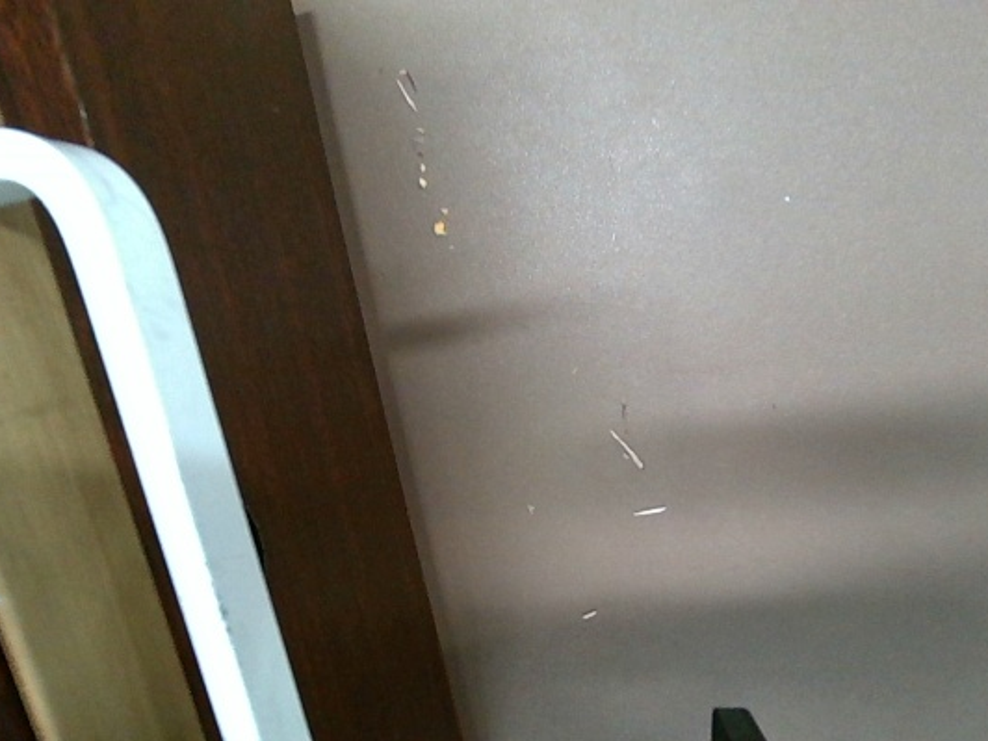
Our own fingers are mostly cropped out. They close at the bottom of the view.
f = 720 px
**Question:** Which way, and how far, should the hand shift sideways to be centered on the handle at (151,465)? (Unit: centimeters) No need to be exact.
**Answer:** 5 left

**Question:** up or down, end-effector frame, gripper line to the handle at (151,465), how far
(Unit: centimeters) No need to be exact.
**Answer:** 6 up

